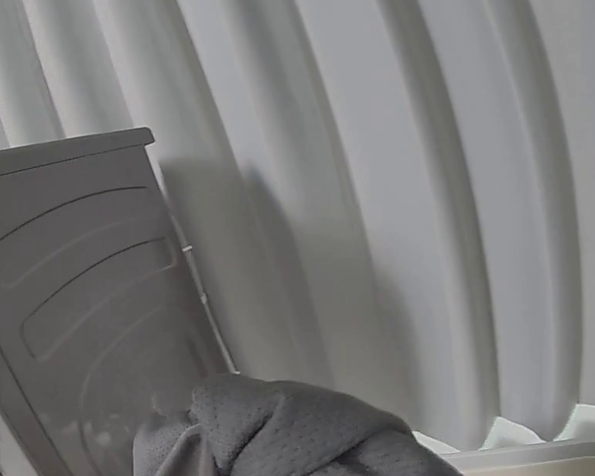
Of the point at column 377, row 177 and the point at column 372, row 16, which is a longer way from the camera?
Looks like the point at column 377, row 177.
Does the point at column 394, row 191 appear closer to the camera than the point at column 101, row 258 in this picture? Return a boolean.
false
What distance is there between the point at column 101, row 258 and the point at column 192, row 337?
approx 21.5 cm
For this image, determine the depth of the point at column 554, row 272.
66.2 cm from the camera.
What is the distance between the camera and the point at column 192, row 337?
Approximately 62.1 cm.
